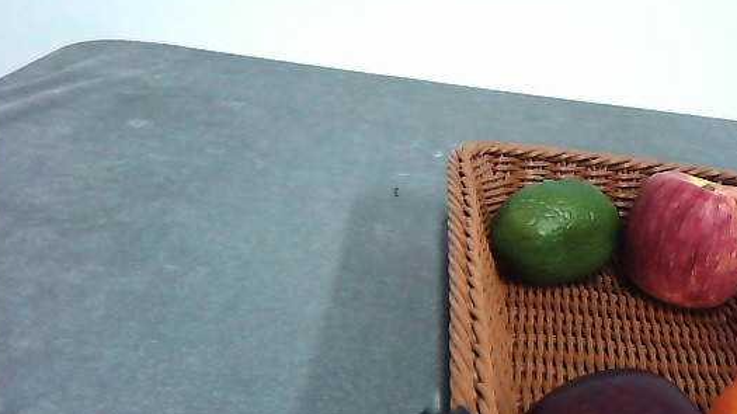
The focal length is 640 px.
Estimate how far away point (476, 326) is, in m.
0.237
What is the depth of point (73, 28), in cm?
68.5
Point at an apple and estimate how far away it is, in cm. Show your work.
Position in the image: (695, 232)
Endpoints: (676, 303), (708, 181)
Size in the image = √((708 - 676)² + (303 - 181)²) = 126 px
Physical size ≈ 6.7 cm
Depth = focal length × physical size / size in the image = 640 × 6.7 / 126 = 34.0 cm
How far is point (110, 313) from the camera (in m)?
0.316
